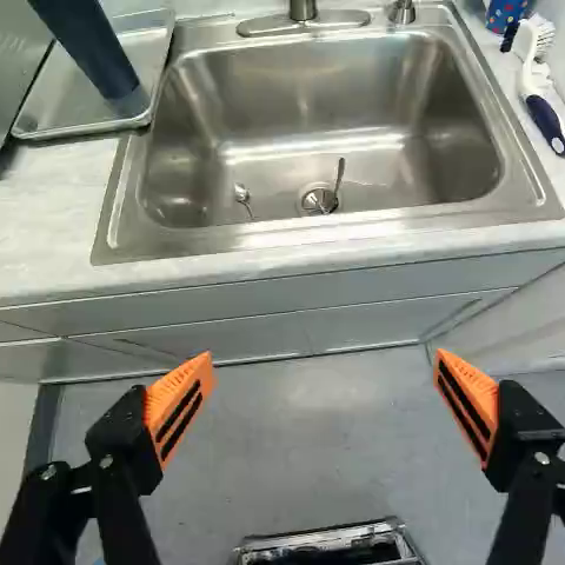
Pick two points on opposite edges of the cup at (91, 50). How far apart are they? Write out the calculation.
Real size: about 6.7 cm
Opposite edges: (76, 62), (114, 33)
Size in pixels = sqrt((114 - 76)^2 + (62 - 33)^2) = 48 px
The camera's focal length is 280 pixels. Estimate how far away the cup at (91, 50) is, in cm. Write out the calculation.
Distance = focal length * real size / size in pixels = 280 * 6.7 / 48 = 39.1 cm
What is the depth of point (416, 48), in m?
0.518
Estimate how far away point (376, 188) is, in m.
0.634
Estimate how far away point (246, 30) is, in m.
0.520
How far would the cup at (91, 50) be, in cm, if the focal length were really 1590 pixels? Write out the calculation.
Distance = focal length * real size / size in pixels = 1590 * 6.7 / 48 = 221.9 cm
